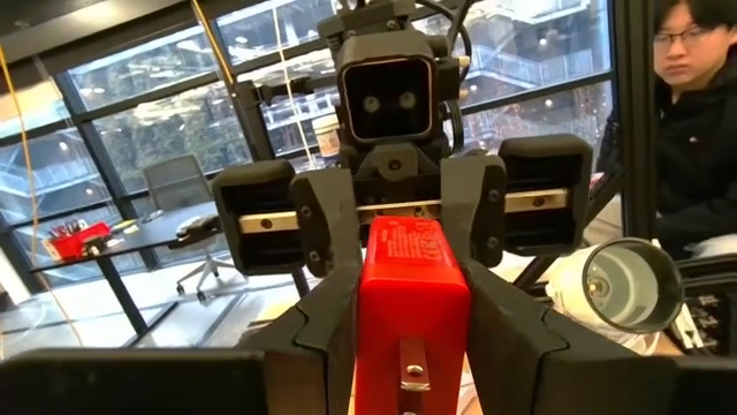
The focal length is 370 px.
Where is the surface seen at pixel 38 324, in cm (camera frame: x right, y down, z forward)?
(-300.2, 101.7, 332.5)

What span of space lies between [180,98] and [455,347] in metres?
3.801

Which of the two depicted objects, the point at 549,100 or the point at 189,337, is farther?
the point at 549,100

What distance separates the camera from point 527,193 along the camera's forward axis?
0.617 ft

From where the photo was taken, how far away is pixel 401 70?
0.592 ft

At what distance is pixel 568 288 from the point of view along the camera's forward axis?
19.32 inches

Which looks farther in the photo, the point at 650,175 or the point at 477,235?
the point at 650,175

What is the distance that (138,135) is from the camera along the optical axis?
346.2 centimetres

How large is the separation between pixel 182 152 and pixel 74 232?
140.5 centimetres

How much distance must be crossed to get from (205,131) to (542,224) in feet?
11.967

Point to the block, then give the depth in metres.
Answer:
(410, 293), 0.091 metres

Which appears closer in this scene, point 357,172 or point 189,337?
point 357,172

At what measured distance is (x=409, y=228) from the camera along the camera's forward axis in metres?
0.128

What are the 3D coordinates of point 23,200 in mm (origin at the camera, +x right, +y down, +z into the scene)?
(-3600, -118, 3814)

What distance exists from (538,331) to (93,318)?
13.453 feet

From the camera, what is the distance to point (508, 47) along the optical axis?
303.6 cm

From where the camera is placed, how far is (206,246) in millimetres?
3571

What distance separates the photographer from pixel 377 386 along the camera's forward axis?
0.323 feet
